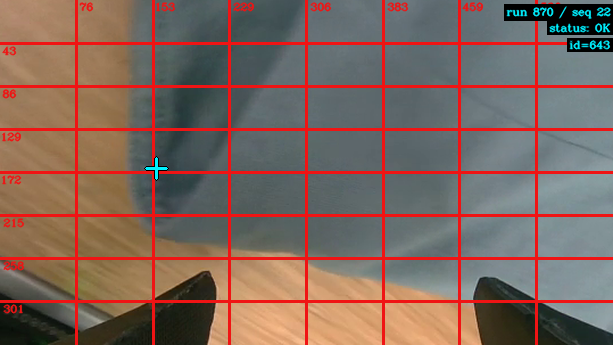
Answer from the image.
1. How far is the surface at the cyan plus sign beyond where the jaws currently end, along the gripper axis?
0.9 inches
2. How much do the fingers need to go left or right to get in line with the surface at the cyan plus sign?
2.3 inches left
